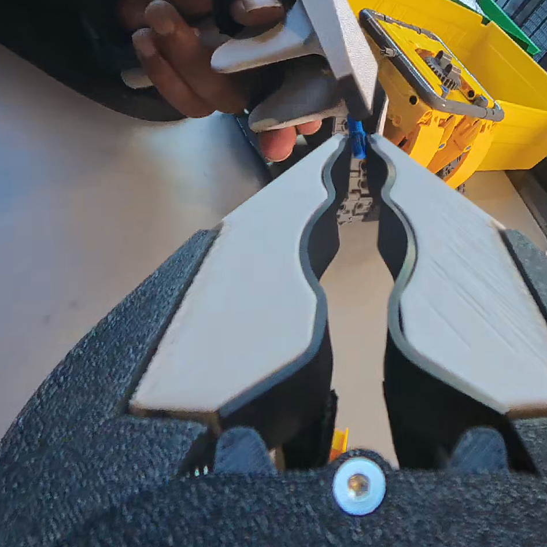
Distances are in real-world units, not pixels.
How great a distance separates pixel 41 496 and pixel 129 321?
0.084 feet

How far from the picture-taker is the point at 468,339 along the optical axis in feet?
0.23

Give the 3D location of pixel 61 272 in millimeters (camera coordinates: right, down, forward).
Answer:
(-85, -5, 222)

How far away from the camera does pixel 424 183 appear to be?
10.3cm

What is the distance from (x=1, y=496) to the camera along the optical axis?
0.07m

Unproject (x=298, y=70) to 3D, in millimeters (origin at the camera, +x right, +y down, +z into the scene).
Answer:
(12, -97, 208)

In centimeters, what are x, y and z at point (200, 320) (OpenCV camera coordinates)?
(-1.0, 0.6, 8.2)

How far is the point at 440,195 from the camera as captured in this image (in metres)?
0.10

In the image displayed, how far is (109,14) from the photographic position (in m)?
0.26

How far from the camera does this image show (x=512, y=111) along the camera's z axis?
0.36 meters

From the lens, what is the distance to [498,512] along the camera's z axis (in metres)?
0.05

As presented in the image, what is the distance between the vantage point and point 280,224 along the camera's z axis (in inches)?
3.87

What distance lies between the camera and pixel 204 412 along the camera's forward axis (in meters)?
0.07
